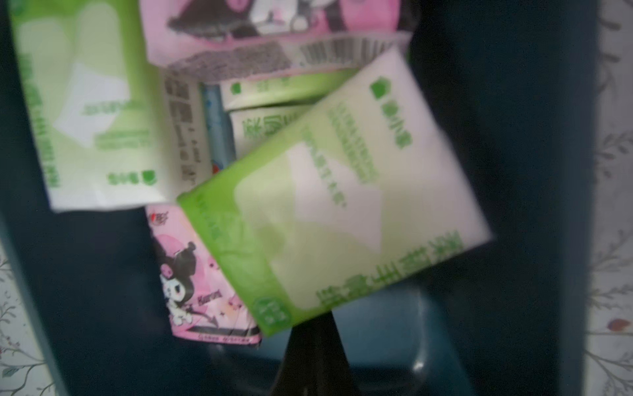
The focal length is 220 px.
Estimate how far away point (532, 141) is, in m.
0.05
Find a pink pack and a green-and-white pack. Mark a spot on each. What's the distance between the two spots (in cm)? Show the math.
Pink pack: at (209, 316), depth ≈ 10.5 cm
Green-and-white pack: at (348, 205), depth ≈ 5.5 cm
Difference across the image ≈ 7.8 cm
Depth difference = 10.5 - 5.5 = 5.0 cm
Total distance = sqrt(difference across the image^2 + depth difference^2) = sqrt(7.8^2 + 5.0^2) = 9.3 cm
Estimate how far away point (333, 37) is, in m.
0.05
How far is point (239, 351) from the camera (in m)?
0.14
